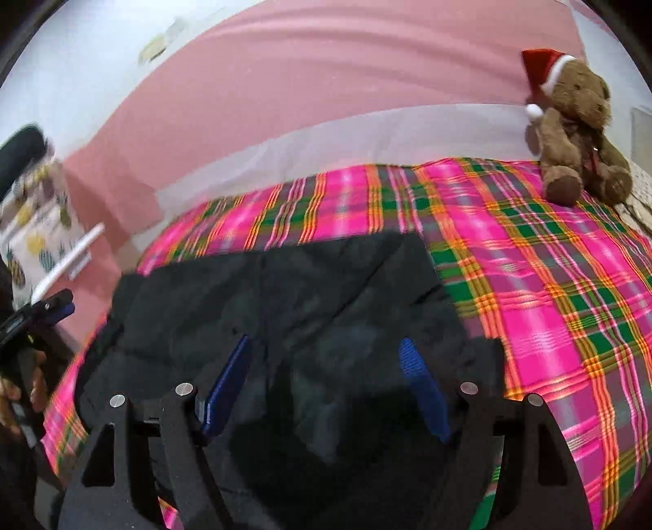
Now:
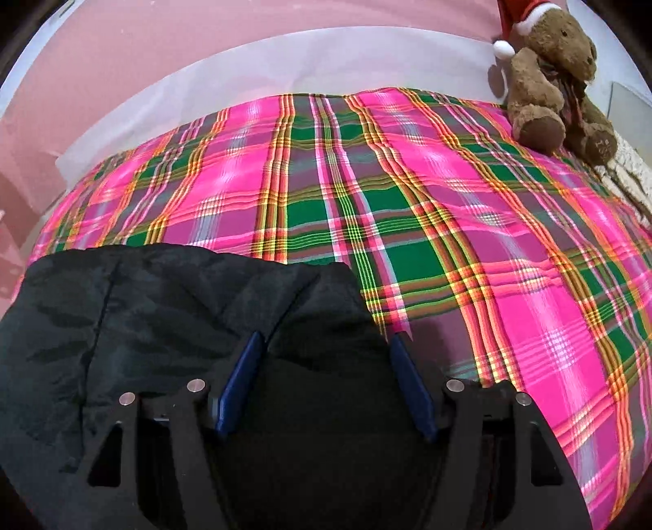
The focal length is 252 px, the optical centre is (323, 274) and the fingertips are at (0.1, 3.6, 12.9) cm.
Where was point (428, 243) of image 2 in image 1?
[465, 283]
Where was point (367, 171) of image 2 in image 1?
[432, 238]
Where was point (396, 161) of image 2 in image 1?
[451, 229]
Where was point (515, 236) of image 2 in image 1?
[522, 277]
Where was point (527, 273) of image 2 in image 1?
[526, 298]
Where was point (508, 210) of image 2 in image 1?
[523, 260]
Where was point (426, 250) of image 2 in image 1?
[463, 287]
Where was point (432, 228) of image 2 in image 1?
[468, 274]
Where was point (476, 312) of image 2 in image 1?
[488, 318]
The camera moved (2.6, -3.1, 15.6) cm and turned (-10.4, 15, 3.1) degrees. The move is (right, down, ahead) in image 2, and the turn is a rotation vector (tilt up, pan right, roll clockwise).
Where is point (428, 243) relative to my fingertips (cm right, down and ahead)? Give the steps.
In image 1: (465, 283)
Lens distortion: too large to triangulate
Depth by eye ≈ 18.2 cm
Right of the camera ≈ 8.1 cm
Down from the camera ≈ -2.4 cm
Offset = (right, down, depth) - fingertips = (8.1, -2.4, 18.2) - (0.1, 3.6, 12.9) = (8.0, -6.0, 5.3) cm
Is that point where the fingertips would close? no
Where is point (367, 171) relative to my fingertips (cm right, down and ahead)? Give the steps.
In image 1: (432, 238)
Lens distortion: too large to triangulate
Depth by eye ≈ 26.0 cm
Right of the camera ≈ 4.9 cm
Down from the camera ≈ -11.4 cm
Offset = (right, down, depth) - fingertips = (4.9, -11.4, 26.0) - (0.1, 3.6, 12.9) = (4.8, -15.0, 13.1) cm
Is that point where the fingertips would close? no
